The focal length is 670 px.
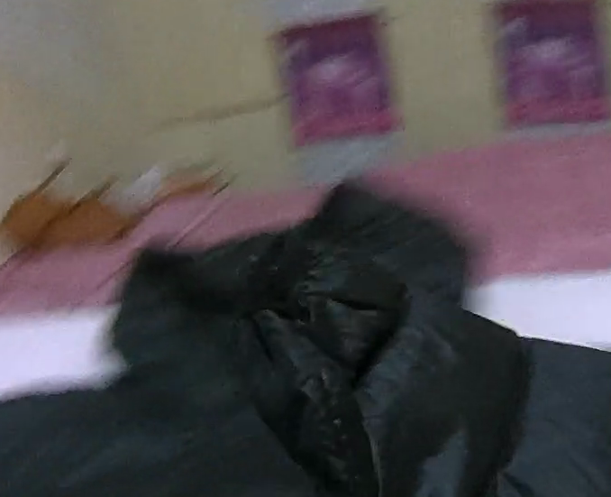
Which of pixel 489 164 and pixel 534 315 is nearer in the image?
pixel 534 315

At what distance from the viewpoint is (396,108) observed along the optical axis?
7.521 ft

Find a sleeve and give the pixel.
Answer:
[354,392]

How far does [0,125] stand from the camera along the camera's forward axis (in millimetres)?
1651

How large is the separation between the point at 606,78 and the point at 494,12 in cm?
43.8

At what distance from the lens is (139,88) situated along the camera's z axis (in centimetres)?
229.5

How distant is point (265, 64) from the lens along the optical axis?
232.7 cm

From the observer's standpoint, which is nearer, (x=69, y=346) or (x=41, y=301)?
(x=69, y=346)

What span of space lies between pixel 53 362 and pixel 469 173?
129.4 cm

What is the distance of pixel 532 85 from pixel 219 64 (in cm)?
107.8

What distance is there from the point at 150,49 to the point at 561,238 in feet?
5.642

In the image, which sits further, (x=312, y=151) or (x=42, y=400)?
(x=312, y=151)

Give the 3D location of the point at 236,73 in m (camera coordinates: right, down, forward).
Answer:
(-0.250, -0.628, 2.359)

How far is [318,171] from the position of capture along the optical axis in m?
2.422

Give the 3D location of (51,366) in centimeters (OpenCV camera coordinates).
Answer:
(-24.2, 10.3, 60.4)

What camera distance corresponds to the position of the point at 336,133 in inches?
93.06

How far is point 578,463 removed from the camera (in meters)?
0.274

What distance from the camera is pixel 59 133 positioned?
6.176 feet
